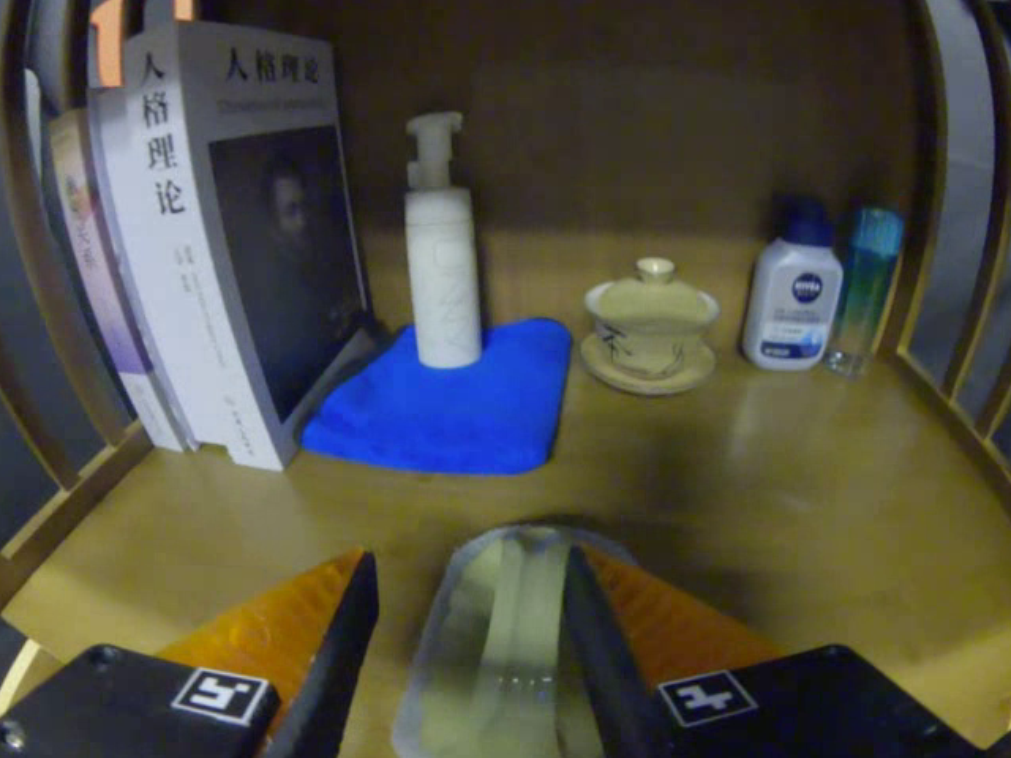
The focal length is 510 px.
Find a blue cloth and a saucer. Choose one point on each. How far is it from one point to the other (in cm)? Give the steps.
Blue cloth: pixel (424, 419), depth ≈ 25.2 cm
Saucer: pixel (691, 376), depth ≈ 28.1 cm
Gap across the image ≈ 15.3 cm
Depth gap = 28.1 − 25.2 = 2.9 cm
Straight-line distance = √(gap across the image² + depth gap²) = √(15.3² + 2.9²) = 15.6 cm
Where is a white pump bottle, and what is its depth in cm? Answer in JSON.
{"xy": [438, 206], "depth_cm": 28.9}
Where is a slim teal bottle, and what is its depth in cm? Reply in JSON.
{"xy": [880, 229], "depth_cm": 23.8}
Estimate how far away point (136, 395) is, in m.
0.247
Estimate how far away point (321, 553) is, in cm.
19.4
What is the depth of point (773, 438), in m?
0.242
